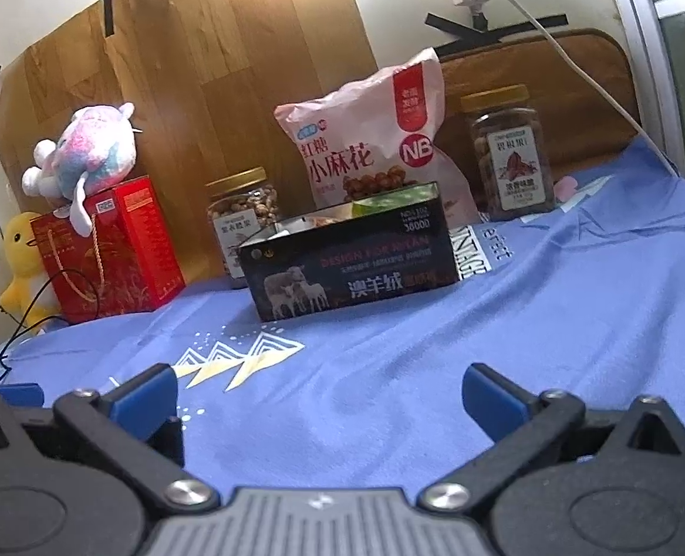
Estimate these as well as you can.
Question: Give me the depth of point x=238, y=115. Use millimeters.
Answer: 613 mm

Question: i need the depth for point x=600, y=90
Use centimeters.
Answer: 41.6 cm

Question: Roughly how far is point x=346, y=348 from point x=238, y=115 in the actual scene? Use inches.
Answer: 17.2 in

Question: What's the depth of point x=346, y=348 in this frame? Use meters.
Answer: 0.339 m

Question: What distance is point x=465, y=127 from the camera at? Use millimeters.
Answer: 549 mm

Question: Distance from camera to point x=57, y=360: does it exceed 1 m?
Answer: No

